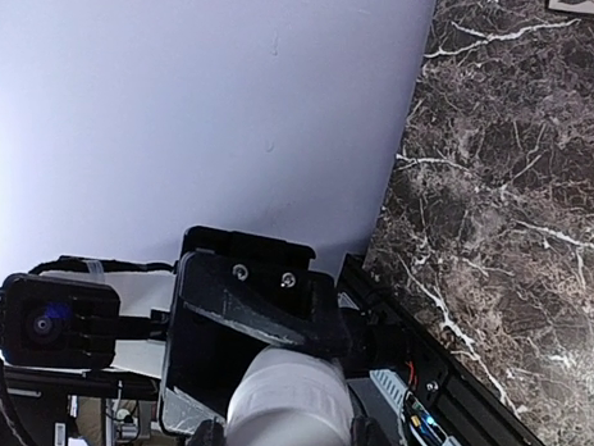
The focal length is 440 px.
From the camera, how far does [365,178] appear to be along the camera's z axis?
71.0cm

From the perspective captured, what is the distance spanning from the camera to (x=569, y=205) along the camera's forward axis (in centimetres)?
37.6

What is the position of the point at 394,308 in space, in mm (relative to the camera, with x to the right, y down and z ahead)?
(140, 122, 611)

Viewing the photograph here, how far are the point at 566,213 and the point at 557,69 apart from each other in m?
0.155

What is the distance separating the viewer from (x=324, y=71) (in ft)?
2.060

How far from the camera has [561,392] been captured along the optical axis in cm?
35.1

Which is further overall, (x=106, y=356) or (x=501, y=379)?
(x=501, y=379)

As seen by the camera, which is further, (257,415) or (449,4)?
(449,4)

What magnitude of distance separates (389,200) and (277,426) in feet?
1.981

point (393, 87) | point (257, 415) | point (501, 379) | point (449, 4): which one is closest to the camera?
point (257, 415)

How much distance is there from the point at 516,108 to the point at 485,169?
0.082 m

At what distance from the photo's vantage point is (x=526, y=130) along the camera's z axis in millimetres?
432

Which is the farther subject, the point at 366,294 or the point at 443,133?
the point at 366,294

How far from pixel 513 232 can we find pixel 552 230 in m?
0.051

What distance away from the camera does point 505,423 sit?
40.4 cm

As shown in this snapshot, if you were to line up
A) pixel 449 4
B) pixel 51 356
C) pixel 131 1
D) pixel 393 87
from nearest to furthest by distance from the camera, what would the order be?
pixel 51 356 → pixel 131 1 → pixel 449 4 → pixel 393 87

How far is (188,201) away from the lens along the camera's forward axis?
63.4 centimetres

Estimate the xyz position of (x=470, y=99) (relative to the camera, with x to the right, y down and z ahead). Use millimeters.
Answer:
(223, -157, 519)

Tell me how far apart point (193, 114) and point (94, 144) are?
0.148 m

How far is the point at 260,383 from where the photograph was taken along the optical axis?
98 millimetres

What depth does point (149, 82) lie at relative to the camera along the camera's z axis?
1.831 ft

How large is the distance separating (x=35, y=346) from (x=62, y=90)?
1.627 ft

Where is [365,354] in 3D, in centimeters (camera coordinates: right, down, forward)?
(8.5, 16.1, 52.1)
